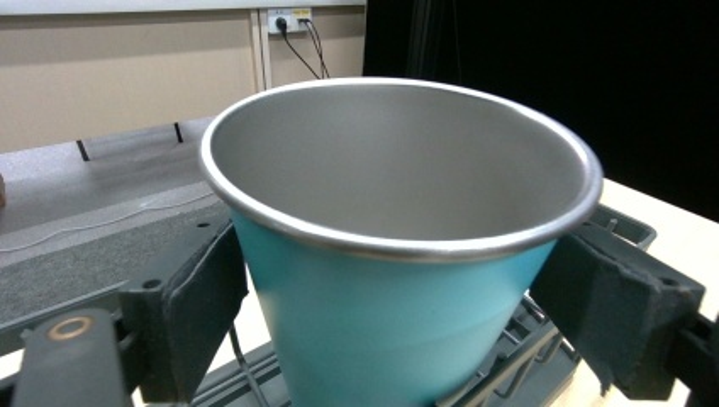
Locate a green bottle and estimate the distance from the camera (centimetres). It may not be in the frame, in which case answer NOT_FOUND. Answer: NOT_FOUND
